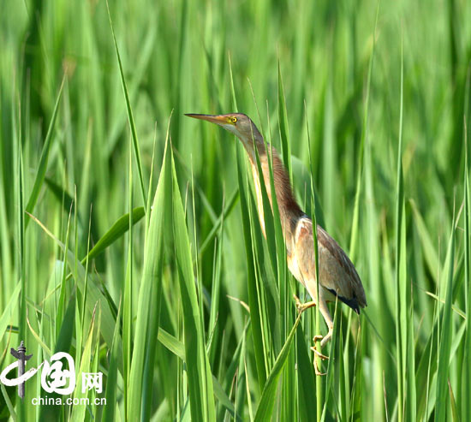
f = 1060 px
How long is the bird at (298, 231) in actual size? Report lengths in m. Maybe 0.34m.
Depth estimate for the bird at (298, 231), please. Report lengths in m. Somewhere near 1.36m.
